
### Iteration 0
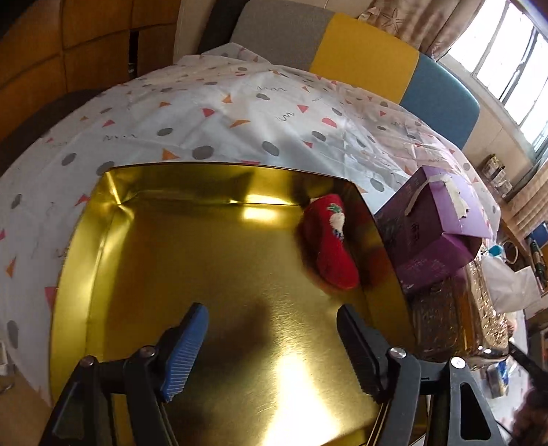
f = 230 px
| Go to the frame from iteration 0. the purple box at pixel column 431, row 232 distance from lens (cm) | 15.5 |
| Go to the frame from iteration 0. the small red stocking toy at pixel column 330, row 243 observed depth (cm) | 21.1 |

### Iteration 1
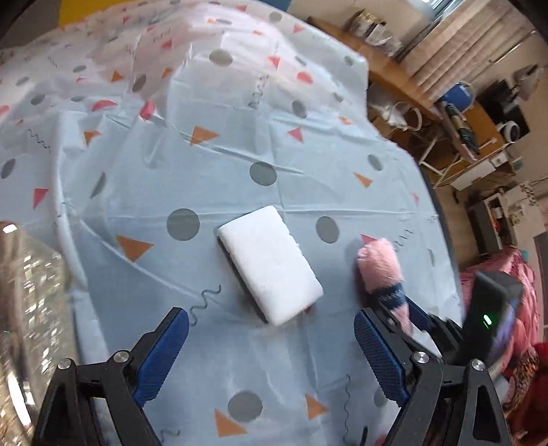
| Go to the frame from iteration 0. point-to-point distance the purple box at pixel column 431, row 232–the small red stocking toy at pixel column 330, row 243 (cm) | 9.6 |
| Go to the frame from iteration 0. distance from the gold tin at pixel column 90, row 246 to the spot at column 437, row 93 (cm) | 112.5 |
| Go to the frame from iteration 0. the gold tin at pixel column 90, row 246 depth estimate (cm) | 15.5 |
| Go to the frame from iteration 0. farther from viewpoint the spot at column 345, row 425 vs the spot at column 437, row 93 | spot at column 437, row 93 |
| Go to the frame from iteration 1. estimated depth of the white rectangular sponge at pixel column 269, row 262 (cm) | 18.9 |
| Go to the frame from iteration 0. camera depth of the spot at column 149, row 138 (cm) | 30.2 |
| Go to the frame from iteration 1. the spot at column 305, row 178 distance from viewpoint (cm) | 26.3 |
